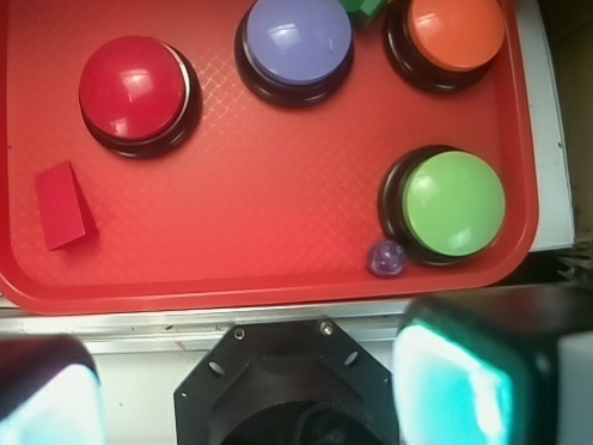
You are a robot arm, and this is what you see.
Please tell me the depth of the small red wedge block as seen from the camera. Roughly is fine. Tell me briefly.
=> Depth: 26 cm.
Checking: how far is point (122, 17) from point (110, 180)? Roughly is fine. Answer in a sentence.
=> The distance is about 13 cm.
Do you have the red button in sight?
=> yes
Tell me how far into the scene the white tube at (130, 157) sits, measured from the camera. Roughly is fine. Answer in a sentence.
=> I don't see the white tube anywhere in the frame.
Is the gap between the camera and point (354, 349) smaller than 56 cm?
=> yes
